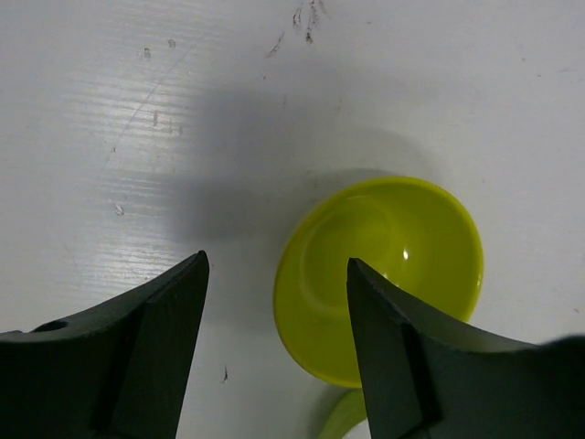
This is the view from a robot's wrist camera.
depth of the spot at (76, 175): 0.18 m
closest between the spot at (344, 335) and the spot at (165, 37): The spot at (165, 37)
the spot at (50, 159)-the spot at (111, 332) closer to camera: The spot at (111, 332)
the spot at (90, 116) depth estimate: 0.17 m
